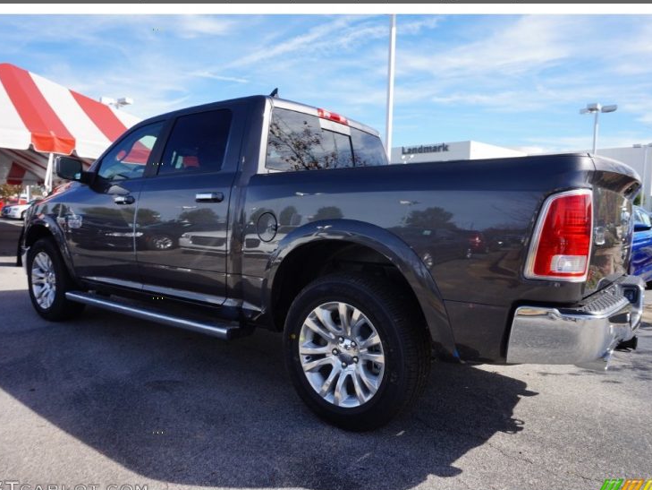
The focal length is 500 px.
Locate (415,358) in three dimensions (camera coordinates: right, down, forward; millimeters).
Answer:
(469, 596, 2601)

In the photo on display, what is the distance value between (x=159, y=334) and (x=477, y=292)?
11.0 feet

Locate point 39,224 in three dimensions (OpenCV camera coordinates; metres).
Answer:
(-2.92, -0.21, 5.13)

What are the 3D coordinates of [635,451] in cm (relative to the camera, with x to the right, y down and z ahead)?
(169, 112, 268)

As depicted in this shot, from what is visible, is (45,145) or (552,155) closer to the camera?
(552,155)

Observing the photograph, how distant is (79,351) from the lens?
13.8 feet

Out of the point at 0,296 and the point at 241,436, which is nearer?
the point at 241,436

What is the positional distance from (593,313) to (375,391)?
1157 millimetres

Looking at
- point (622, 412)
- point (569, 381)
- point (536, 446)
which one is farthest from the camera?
point (569, 381)

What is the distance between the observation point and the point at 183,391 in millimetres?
3391

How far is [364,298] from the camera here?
271 centimetres

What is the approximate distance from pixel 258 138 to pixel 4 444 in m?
2.32

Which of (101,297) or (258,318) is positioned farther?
(101,297)

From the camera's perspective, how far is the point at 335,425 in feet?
9.37

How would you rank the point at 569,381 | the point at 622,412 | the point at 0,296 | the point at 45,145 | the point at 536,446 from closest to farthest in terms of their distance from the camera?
the point at 536,446
the point at 622,412
the point at 569,381
the point at 0,296
the point at 45,145

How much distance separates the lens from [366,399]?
2748 millimetres

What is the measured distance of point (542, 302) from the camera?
229 cm

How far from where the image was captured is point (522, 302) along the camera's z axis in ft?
7.62

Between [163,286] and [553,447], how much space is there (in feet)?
9.44

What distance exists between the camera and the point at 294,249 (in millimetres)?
3022

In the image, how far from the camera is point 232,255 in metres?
3.31

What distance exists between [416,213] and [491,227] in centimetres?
39

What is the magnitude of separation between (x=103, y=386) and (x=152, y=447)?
3.38 ft
